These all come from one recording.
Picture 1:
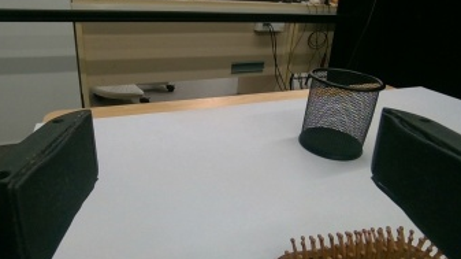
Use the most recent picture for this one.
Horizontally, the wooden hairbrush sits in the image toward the right.
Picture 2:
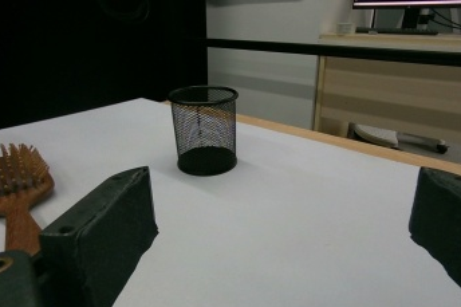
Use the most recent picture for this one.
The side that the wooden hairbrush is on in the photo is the left.
